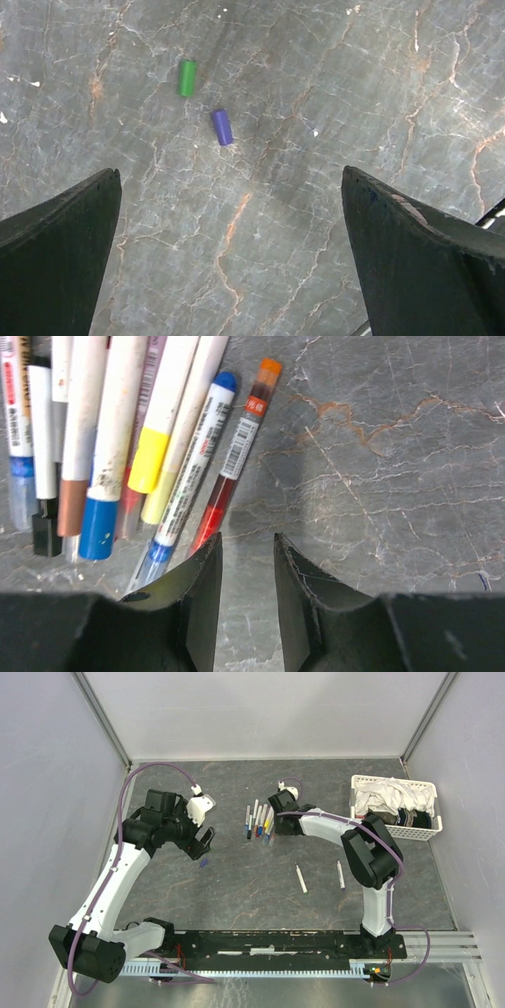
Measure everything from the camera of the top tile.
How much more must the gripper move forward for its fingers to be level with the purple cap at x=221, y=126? 12.9 cm from the fingertips.
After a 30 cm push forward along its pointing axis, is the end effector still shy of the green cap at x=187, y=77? nope
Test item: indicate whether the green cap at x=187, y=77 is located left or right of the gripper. Hmm, left.
